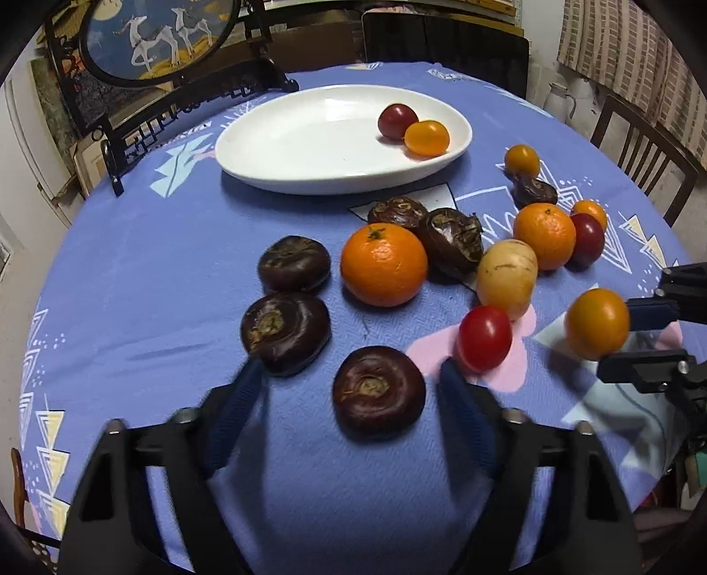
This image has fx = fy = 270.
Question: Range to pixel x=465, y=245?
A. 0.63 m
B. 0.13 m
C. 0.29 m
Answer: B

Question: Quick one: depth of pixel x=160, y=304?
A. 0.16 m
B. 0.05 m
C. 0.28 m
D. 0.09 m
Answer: A

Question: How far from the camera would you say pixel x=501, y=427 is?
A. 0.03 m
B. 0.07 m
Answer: B

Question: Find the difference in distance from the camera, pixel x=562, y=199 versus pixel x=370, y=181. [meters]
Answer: 0.03 m

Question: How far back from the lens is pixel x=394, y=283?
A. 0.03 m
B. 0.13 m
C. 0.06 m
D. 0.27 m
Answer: B

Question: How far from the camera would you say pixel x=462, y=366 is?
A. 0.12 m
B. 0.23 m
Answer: A

